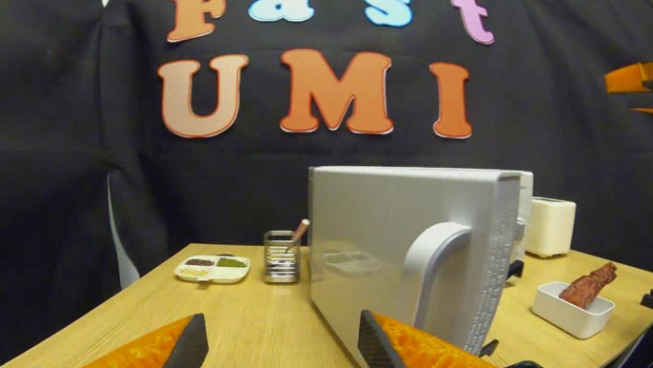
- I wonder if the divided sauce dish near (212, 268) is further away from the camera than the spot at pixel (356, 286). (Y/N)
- Y
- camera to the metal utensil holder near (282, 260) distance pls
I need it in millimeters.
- 631 millimeters
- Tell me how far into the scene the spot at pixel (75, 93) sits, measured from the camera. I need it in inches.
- 26.4 inches
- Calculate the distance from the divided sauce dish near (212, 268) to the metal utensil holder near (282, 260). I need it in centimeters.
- 15.6 centimeters
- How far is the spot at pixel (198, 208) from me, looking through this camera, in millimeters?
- 942 millimeters
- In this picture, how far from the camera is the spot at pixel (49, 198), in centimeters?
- 54.6 centimeters
